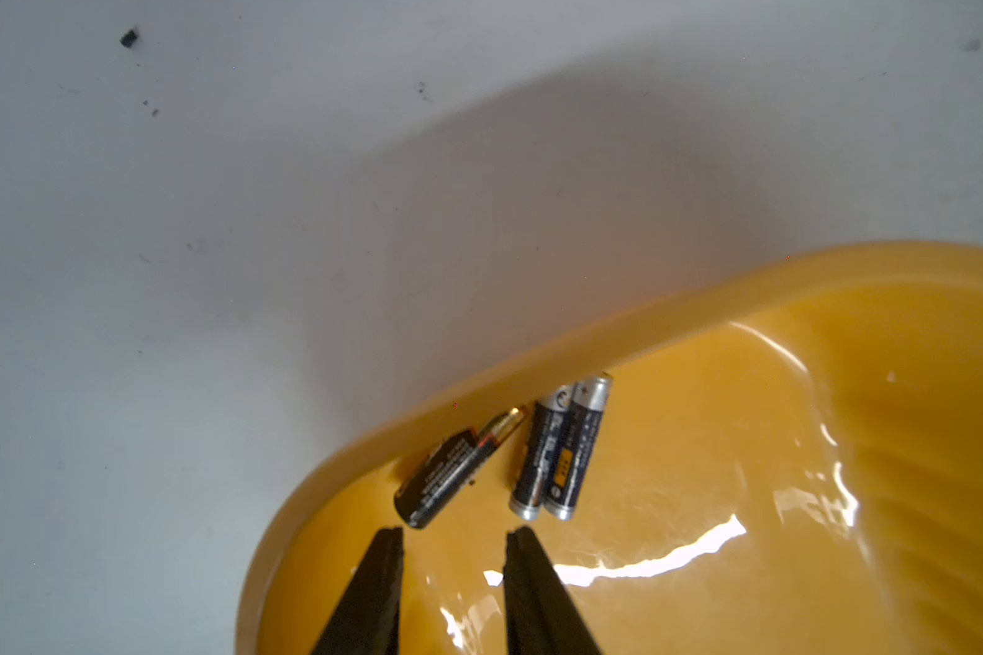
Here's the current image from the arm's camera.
In this image, the depth of the black-and-copper battery seen at 456,461 is roughly 12.6 cm.
